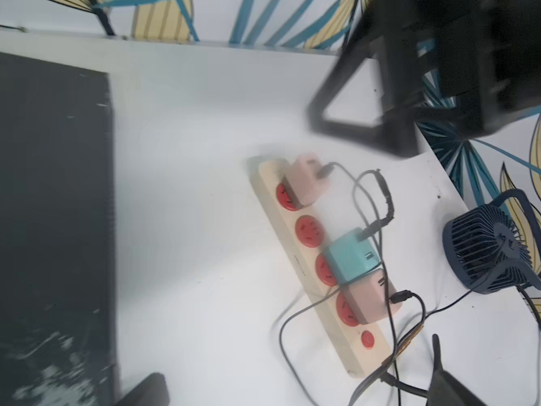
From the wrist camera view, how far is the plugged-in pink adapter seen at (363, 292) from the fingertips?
About 0.186 m
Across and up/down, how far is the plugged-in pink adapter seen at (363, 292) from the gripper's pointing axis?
Right 0.066 m and down 0.087 m
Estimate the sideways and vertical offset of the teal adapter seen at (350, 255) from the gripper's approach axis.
Right 0.054 m and down 0.057 m
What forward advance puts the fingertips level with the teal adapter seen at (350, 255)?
About 0.169 m
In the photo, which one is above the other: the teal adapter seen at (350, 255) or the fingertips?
The teal adapter seen at (350, 255)
